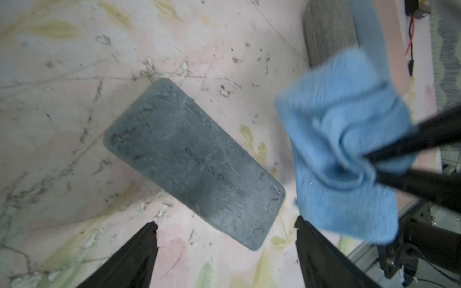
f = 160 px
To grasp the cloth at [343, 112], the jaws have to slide right.
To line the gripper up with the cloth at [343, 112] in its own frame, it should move 3.0 inches to the right and 2.2 inches up.
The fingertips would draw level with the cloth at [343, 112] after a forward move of 1.6 inches.
